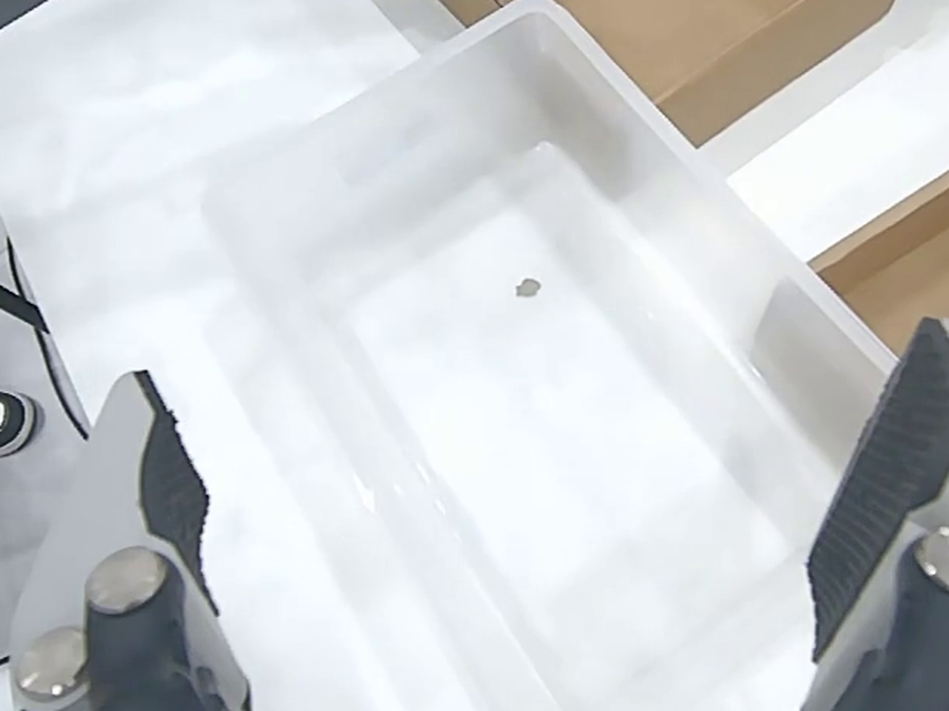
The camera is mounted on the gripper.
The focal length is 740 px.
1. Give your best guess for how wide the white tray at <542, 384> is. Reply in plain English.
The real width of the white tray at <542, 384> is roughly 12.8in.
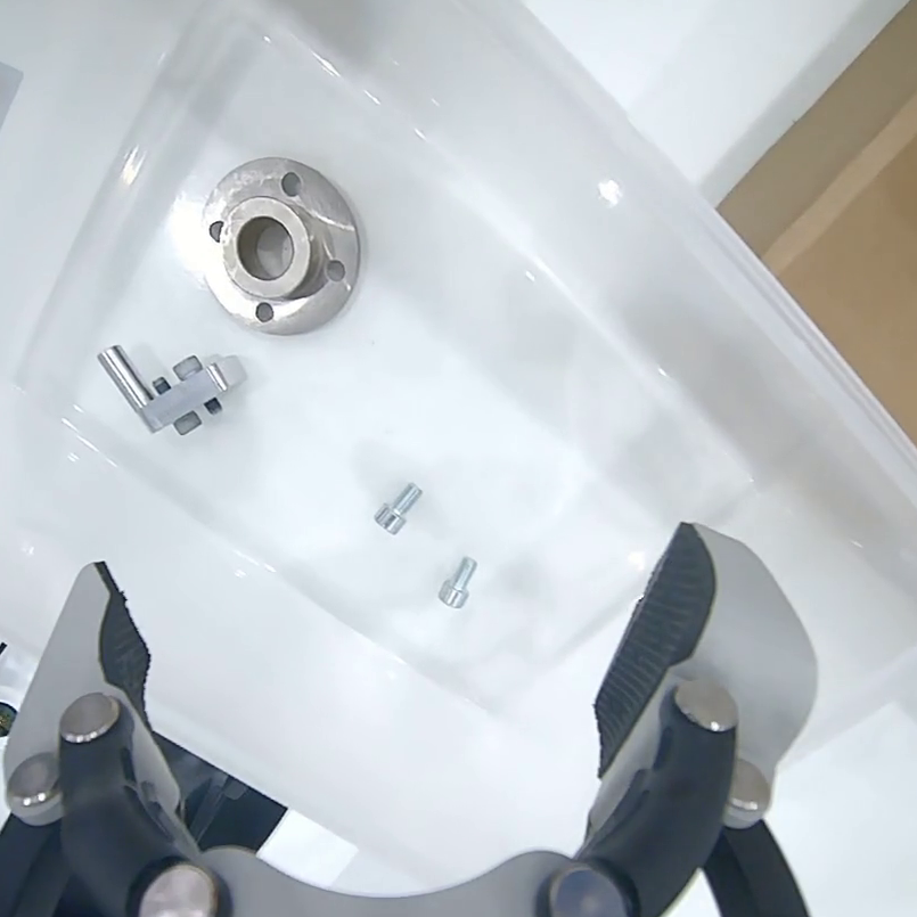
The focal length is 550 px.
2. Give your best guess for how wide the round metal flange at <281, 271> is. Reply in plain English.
The real width of the round metal flange at <281, 271> is roughly 2.1in.
